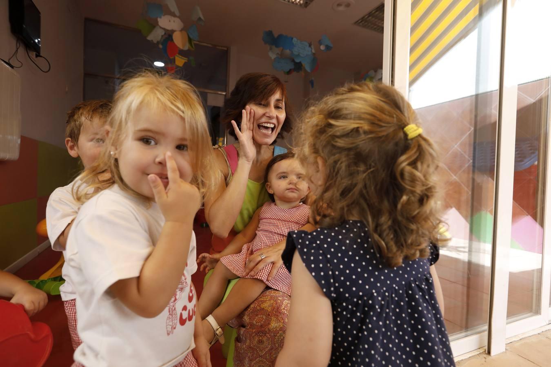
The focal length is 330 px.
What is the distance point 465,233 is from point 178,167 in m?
1.75

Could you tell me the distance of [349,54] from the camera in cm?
612

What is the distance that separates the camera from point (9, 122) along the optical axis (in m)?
2.43

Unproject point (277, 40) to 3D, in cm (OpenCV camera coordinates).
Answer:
(3, -165, 378)

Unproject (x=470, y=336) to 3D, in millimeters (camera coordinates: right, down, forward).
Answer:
(1094, 858, 1831)

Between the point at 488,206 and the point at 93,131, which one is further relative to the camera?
the point at 488,206

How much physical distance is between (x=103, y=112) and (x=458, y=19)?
6.02 feet

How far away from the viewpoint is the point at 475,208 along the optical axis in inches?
72.9

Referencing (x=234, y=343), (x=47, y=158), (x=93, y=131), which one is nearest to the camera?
(x=93, y=131)

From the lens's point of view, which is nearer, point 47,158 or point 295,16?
point 47,158

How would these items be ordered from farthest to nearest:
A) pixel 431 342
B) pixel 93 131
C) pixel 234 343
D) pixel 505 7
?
pixel 505 7 → pixel 234 343 → pixel 93 131 → pixel 431 342

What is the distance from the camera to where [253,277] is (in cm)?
128

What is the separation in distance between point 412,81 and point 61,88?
431cm

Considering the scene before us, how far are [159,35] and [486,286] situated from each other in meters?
3.90

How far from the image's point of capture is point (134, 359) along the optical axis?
2.18 feet

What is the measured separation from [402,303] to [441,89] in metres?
1.34

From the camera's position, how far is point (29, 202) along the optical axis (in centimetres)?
309

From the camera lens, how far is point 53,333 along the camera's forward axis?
1851mm

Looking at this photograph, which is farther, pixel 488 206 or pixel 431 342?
pixel 488 206

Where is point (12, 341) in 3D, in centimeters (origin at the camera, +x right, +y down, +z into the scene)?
(-84, 51, 104)

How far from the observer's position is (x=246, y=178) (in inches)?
55.2

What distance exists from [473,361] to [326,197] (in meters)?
1.59

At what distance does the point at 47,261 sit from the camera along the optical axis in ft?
10.3
